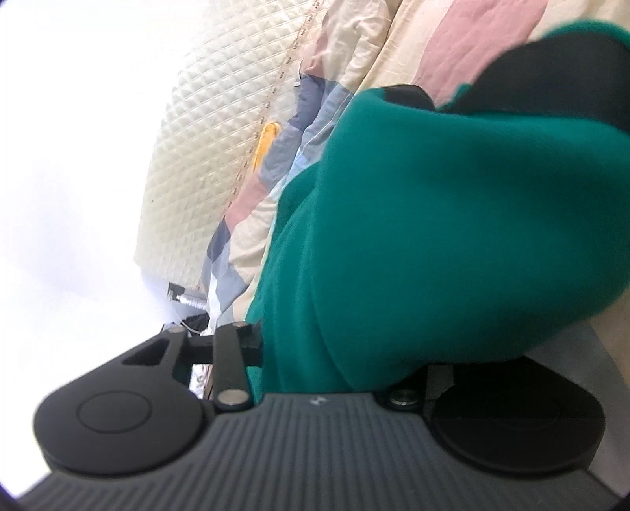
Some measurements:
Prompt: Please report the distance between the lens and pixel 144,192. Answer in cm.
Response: 103.4 centimetres, roughly.

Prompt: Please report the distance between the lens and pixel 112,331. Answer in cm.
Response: 132.1 centimetres, roughly.

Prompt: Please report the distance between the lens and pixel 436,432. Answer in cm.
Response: 4.5 centimetres, roughly.

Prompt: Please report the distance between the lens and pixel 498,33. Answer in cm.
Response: 18.7 centimetres, roughly.

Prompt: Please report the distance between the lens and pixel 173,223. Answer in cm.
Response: 111.1 centimetres, roughly.

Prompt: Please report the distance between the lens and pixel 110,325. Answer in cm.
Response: 134.0 centimetres, roughly.

